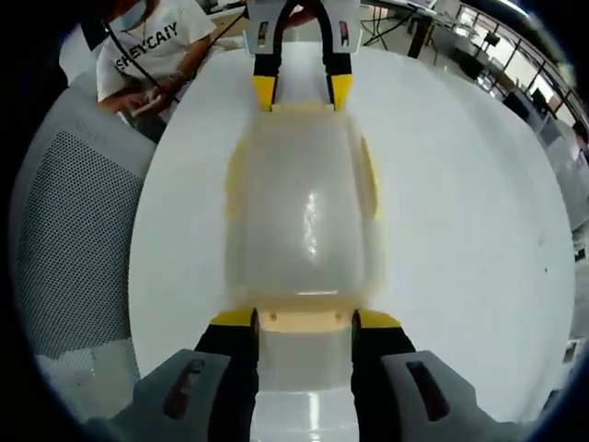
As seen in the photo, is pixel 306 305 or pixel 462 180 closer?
pixel 306 305

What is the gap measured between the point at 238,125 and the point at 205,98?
0.100m

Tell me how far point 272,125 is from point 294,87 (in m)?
0.079

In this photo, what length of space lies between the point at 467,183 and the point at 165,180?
32.9 cm

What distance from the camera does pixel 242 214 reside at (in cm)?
14.6

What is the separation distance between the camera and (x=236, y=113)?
0.186 meters

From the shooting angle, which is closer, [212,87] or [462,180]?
[462,180]

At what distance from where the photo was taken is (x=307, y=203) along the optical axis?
147 mm

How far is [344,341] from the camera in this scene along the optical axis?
0.117 m

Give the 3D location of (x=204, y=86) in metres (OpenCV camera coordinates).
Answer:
(-0.151, -0.212, 0.217)

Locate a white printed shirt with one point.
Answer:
[152,46]

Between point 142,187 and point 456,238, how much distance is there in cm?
34.1

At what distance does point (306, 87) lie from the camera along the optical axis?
0.660ft

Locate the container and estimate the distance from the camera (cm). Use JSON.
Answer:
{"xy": [304, 212], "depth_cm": 14.4}

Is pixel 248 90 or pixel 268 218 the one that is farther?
pixel 248 90

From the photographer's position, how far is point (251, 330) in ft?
0.266

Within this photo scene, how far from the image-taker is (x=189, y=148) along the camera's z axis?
6.77 inches

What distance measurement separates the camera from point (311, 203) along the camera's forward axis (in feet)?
0.482

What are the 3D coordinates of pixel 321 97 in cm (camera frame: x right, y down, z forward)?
(2.2, -14.9, 19.4)
